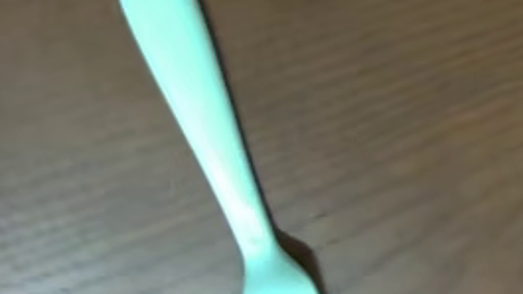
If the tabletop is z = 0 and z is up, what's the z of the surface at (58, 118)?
0 millimeters.
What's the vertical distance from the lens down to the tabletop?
215 millimeters.
